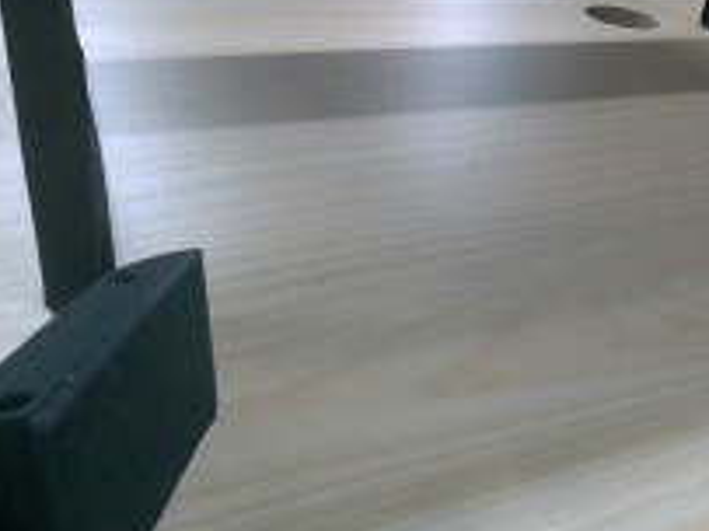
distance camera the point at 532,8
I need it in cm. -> roughly 56.3cm
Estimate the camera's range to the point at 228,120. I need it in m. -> roughly 0.351m
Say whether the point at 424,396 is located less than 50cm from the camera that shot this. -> yes
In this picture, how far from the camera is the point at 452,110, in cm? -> roughly 38.5cm
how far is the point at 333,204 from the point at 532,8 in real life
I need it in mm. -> roughly 350mm
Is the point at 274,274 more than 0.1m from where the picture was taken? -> yes
